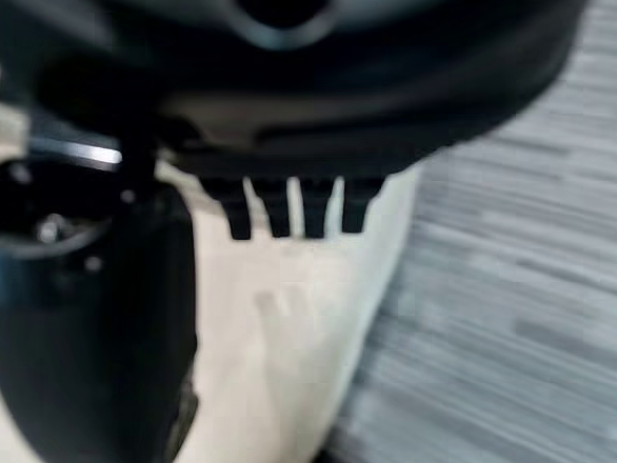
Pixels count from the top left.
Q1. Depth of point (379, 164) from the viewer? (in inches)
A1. 3.0 inches

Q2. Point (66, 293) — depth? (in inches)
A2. 2.2 inches

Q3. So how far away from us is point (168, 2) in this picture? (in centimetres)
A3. 4.3 centimetres

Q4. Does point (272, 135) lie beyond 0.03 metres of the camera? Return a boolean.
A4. true

